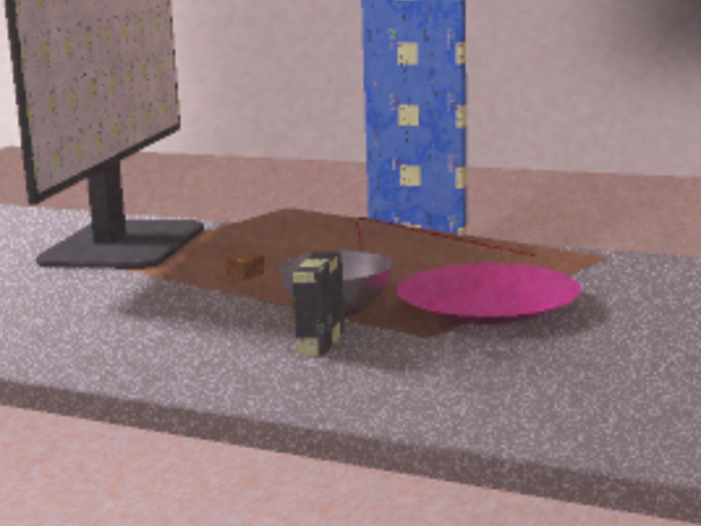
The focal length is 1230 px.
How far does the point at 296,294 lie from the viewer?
3.846 feet

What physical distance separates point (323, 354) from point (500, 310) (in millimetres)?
215

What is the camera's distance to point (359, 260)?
1.36 metres

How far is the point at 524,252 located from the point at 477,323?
27.4cm

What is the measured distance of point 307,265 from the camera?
1.19 meters

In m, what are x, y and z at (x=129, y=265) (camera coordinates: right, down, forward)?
(-0.274, 0.003, 1.512)

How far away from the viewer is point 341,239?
1.62 m

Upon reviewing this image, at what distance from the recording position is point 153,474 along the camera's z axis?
2832 millimetres

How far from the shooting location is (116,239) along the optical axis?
1.62 metres

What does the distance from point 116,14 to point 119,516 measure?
1.38 m

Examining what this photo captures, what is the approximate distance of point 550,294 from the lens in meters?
1.32

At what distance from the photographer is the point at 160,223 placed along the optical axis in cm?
170.1

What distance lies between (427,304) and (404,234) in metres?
0.34

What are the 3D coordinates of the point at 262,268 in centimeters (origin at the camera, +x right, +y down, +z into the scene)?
(-10.5, 0.6, 146.6)
